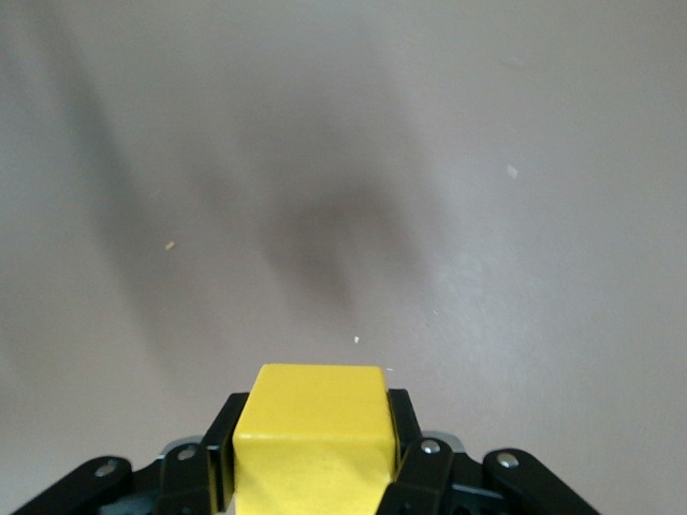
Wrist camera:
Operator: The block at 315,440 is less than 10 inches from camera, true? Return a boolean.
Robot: True
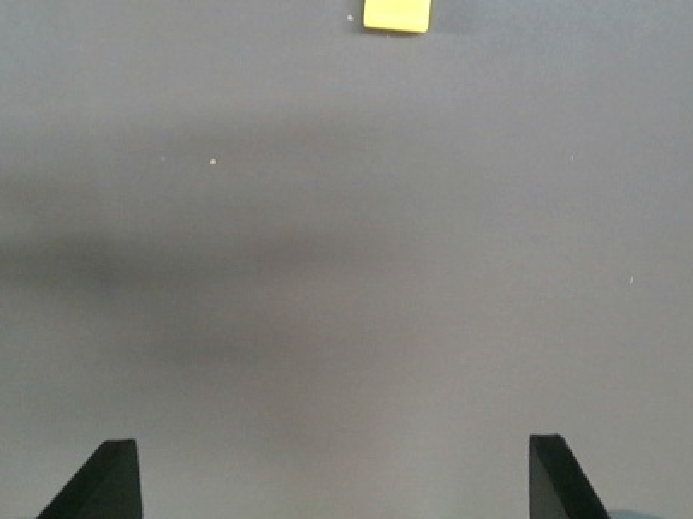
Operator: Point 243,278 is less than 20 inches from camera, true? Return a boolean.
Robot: False
